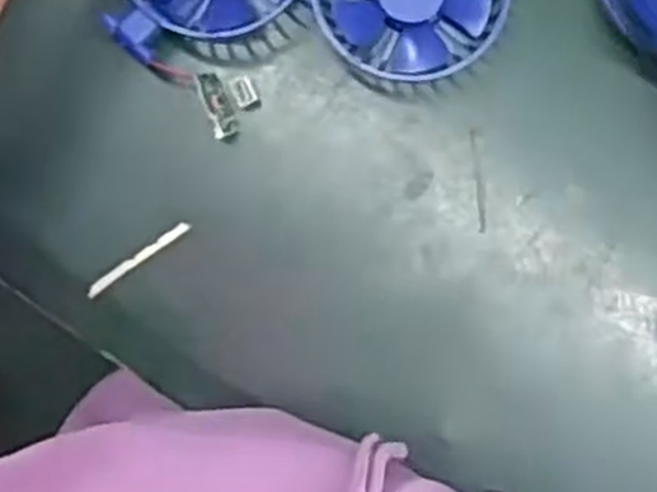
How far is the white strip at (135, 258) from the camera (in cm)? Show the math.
Edges: (86, 295), (190, 224)
Physical size ≈ 5.8 cm
Apparent size = √((190 − 86)² + (295 − 224)²) = 126 px
Focal length ≈ 970 px
Depth = focal length × physical size / apparent size = 970 × 5.8 / 126 = 44.7 cm
